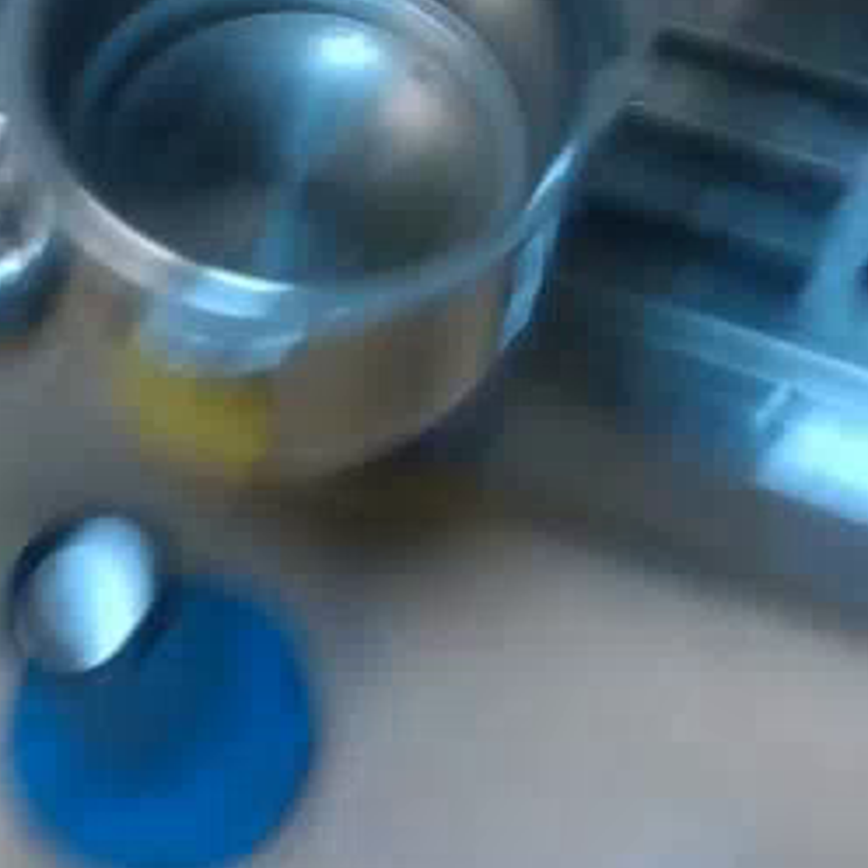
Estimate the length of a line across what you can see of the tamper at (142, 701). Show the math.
Real size ~ 4.9 cm
Edge pixels: (8, 701), (313, 701)
Size in pixels = 313 - 8 = 305 px
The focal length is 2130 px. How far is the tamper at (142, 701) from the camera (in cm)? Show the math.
Depth = focal length * real size / size in pixels = 2130 * 4.9 / 305 = 34.2 cm
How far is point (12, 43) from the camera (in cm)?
21.0
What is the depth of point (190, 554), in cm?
36.8
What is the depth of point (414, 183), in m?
0.231
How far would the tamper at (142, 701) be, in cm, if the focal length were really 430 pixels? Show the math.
Depth = focal length * real size / size in pixels = 430 * 4.9 / 305 = 6.9 cm
